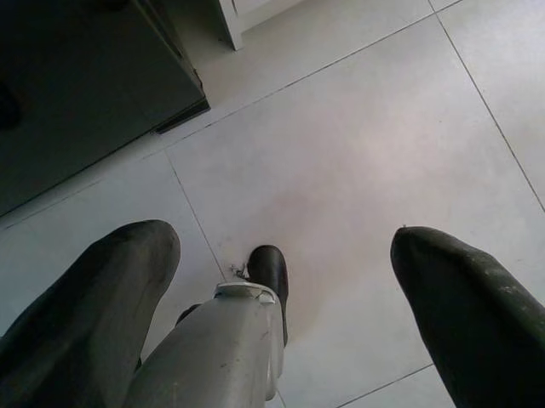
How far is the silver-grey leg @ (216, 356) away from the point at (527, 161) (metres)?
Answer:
0.668 metres.
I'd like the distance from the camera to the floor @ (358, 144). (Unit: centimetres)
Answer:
63.2 centimetres.
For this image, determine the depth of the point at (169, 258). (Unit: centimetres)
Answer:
9.7 centimetres.
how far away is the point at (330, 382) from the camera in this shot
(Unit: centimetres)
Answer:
62.2 centimetres.
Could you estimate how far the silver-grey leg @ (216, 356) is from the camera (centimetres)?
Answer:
17.7 centimetres.
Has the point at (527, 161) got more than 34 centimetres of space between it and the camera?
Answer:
Yep.
